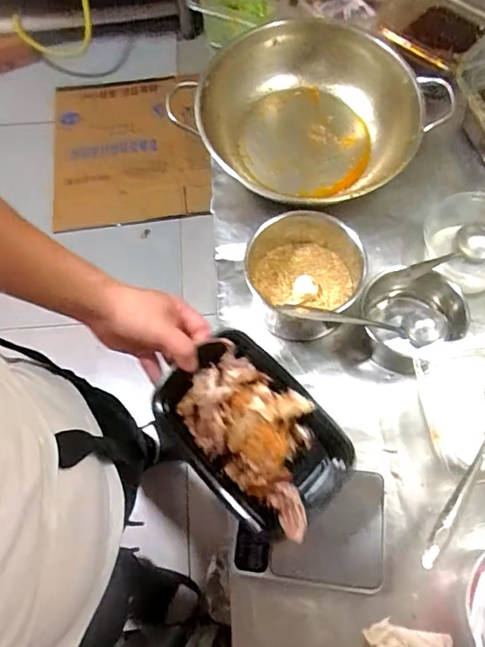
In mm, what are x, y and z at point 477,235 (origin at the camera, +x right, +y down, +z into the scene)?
(336, -126, 735)

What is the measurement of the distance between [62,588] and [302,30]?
807 millimetres

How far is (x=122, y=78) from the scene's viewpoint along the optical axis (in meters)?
1.88

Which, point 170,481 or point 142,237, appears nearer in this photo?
point 170,481

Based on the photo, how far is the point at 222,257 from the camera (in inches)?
30.72

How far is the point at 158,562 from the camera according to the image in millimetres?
1325

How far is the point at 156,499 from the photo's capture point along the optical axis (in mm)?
1355

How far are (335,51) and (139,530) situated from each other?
1175mm

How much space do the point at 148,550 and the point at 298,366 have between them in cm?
88.2

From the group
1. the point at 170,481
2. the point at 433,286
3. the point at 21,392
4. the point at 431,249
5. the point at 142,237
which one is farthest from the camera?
the point at 142,237

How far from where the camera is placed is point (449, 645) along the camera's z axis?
55.4 centimetres

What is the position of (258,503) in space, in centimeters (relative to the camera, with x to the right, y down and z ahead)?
(1.8, 19.7, 56.3)

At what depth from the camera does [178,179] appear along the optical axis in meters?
1.75

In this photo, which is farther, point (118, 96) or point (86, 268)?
point (118, 96)

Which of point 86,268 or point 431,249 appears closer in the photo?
point 86,268

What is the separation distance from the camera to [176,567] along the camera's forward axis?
1320 mm

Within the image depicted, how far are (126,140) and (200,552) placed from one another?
1386 mm

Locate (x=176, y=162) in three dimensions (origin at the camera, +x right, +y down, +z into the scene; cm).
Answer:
(-22.3, -53.9, 172.3)

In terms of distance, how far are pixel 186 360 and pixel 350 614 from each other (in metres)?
0.35

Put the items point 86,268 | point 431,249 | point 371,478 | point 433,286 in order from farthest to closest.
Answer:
point 431,249 → point 433,286 → point 371,478 → point 86,268

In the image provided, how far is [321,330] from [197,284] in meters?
1.09

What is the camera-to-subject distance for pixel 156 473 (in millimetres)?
1378

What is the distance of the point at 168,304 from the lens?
57.5cm
